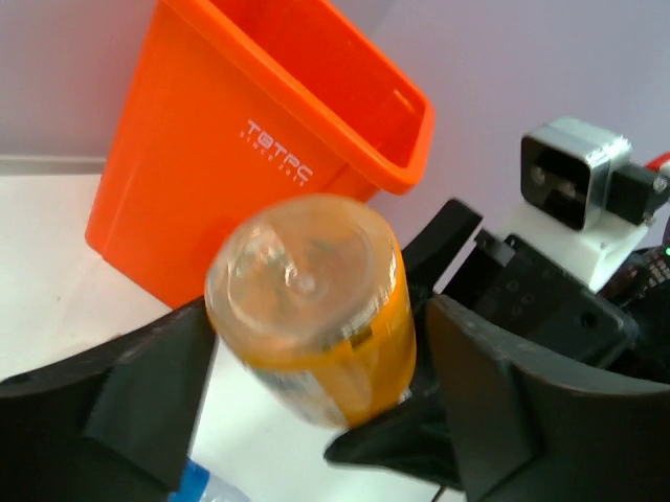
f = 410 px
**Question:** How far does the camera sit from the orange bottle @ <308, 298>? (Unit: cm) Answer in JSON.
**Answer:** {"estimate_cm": 13}

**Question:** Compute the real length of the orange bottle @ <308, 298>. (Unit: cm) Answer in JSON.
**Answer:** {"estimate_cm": 9}

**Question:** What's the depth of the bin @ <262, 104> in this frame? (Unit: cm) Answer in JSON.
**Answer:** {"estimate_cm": 36}

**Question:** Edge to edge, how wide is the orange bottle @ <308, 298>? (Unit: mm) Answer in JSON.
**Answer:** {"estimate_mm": 56}

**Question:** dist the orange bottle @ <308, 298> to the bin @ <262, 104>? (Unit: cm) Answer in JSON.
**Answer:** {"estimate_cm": 28}

